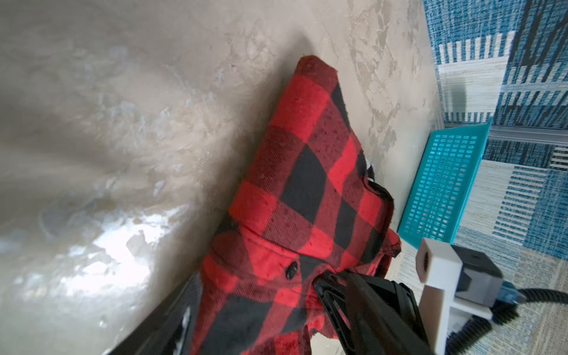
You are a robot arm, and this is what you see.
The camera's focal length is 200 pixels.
**Question:** Range to the spot at column 173, row 211? (in mm)
**Answer:** It's 121mm away.

**Question:** At what distance from the camera does the spot at column 483, row 303 appear? (in mm)
**Answer:** 170mm or so.

**Question:** The spot at column 370, row 213 is how far from the camera? (in mm)
**Answer:** The camera is 260mm from the spot at column 370, row 213.

**Question:** What's the 3D distance the spot at column 370, row 213 to the spot at column 224, row 201? (in mm)
**Answer:** The distance is about 204mm.

**Question:** Say which is nearer to the lens: the spot at column 155, row 304 or the spot at column 406, row 57.
**Answer:** It looks like the spot at column 155, row 304 is nearer.

**Question:** From where this photo was taken, how far away is the spot at column 215, row 140? (in mm)
**Answer:** That's 128mm.

